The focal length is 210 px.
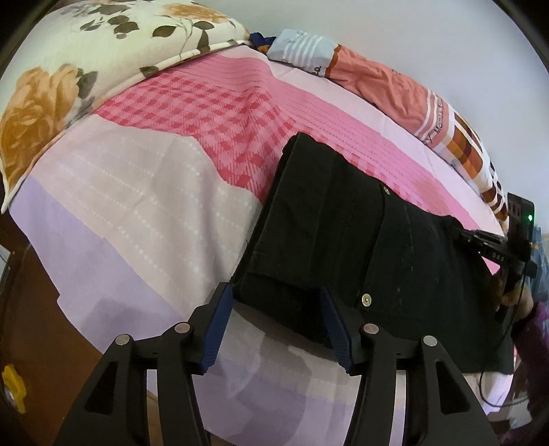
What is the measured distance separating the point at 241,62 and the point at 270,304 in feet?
1.383

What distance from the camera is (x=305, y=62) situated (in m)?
0.373

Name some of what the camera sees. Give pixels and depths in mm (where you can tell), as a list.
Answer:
- pink bedspread (213, 113): 229 mm
- floral pillow (86, 62)

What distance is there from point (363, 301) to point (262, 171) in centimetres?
14.4

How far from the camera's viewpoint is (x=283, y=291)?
0.120 meters

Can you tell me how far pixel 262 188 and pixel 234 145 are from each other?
2.72 inches

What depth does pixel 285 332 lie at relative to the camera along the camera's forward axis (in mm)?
137

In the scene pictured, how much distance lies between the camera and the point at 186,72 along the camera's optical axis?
0.898ft

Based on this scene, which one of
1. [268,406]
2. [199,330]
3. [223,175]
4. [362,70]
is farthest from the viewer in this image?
[362,70]

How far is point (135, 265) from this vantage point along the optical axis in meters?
0.127

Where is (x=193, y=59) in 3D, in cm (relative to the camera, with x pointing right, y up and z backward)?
(-16.6, 35.1, -29.7)

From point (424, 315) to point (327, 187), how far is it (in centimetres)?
16.9

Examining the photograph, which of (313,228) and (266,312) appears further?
(313,228)

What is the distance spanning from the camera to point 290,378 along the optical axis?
121 mm

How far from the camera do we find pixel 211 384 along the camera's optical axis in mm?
106

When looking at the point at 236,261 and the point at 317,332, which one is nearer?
the point at 317,332

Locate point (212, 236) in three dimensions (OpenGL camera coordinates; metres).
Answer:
(-0.047, -0.003, -0.157)

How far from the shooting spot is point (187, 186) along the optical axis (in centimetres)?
15.1
